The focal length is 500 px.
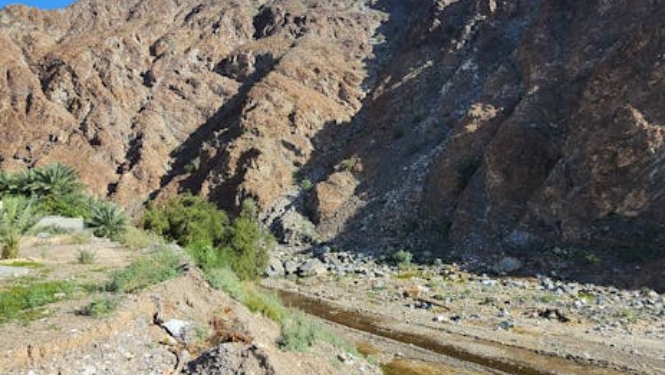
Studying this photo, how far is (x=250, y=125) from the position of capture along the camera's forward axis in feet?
135

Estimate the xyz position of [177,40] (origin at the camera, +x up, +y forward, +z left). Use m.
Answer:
(16.29, 56.61, 17.34)

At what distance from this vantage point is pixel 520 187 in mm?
26210

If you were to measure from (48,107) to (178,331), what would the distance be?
47181 millimetres

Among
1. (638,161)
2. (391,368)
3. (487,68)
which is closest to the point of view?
(391,368)

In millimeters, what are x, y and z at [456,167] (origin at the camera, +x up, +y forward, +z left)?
(1153, 29687, -7356)

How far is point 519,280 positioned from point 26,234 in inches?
671

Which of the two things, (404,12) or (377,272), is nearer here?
(377,272)

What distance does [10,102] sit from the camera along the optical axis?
1792 inches

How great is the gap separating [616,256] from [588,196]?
11.8 feet

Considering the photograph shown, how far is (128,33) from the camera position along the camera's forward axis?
182ft

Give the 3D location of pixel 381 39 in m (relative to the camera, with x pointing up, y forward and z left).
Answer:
(17.29, 59.54, -5.76)

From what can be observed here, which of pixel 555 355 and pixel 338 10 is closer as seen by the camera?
pixel 555 355

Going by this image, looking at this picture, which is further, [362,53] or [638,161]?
[362,53]

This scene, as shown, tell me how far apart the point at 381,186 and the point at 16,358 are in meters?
29.1

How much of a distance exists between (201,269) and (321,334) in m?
2.80

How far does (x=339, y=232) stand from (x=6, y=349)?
2629 centimetres

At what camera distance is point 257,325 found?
25.5ft

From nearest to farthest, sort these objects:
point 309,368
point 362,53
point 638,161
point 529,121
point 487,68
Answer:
1. point 309,368
2. point 638,161
3. point 529,121
4. point 487,68
5. point 362,53

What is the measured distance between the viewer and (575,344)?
13.1 metres

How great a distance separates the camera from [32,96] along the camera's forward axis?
46.2m

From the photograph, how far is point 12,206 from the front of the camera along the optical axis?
39.5 ft

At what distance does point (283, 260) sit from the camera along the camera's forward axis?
27.2m
